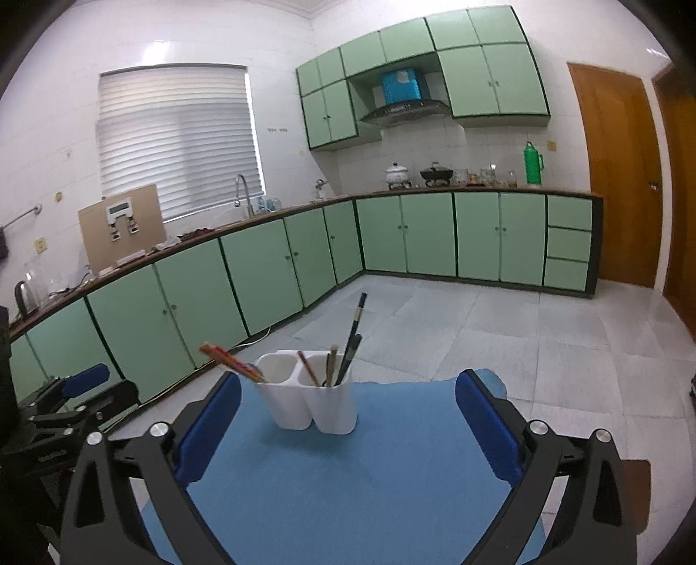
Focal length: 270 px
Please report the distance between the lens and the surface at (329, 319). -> around 6.2 feet
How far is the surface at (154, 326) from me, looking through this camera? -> around 3.8 feet
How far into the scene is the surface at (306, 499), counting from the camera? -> around 0.9 feet
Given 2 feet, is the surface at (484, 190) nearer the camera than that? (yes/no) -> no
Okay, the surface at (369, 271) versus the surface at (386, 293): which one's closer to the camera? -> the surface at (386, 293)
